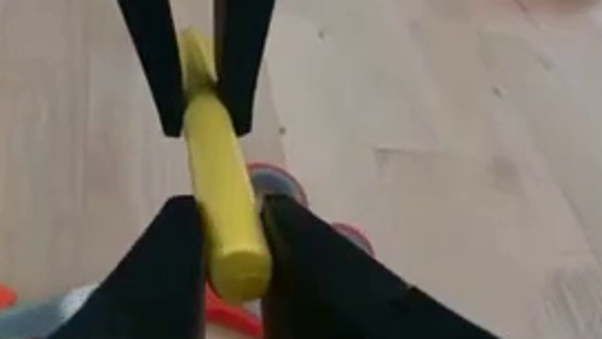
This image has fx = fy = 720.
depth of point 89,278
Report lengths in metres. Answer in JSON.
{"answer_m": 0.271}

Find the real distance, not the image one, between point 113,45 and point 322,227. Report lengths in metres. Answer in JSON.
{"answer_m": 0.289}

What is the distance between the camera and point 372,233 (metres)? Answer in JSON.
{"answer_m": 0.330}

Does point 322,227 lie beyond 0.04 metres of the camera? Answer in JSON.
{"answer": true}

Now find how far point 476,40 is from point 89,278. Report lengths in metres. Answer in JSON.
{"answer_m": 0.284}

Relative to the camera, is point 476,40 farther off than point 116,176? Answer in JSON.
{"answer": true}

